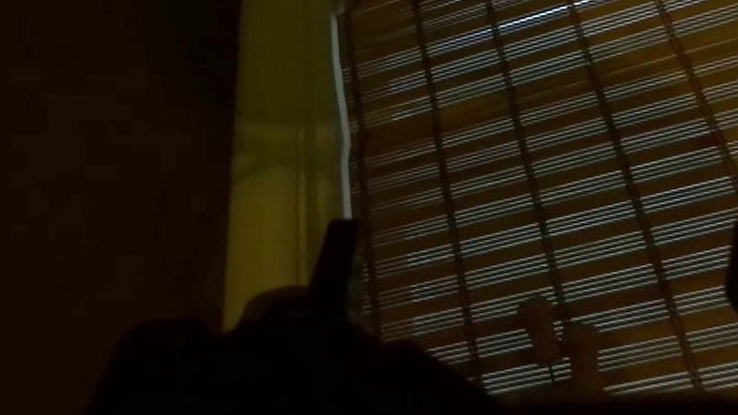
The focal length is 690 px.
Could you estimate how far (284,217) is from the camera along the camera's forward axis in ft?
1.32

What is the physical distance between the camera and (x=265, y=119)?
0.44 meters

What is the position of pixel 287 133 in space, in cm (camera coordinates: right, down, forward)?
(-5.0, -4.7, 43.3)

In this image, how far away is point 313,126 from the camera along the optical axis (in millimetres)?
449

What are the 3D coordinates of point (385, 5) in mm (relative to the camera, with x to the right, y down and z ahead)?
(13, -165, 550)

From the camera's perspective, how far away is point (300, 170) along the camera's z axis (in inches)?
16.56

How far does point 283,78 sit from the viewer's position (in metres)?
0.46

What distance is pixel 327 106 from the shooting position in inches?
18.66

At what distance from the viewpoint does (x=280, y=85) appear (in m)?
0.45

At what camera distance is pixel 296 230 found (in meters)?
0.40

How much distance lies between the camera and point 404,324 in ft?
1.37

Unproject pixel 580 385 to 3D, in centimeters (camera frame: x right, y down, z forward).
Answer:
(11.1, 9.3, 36.0)
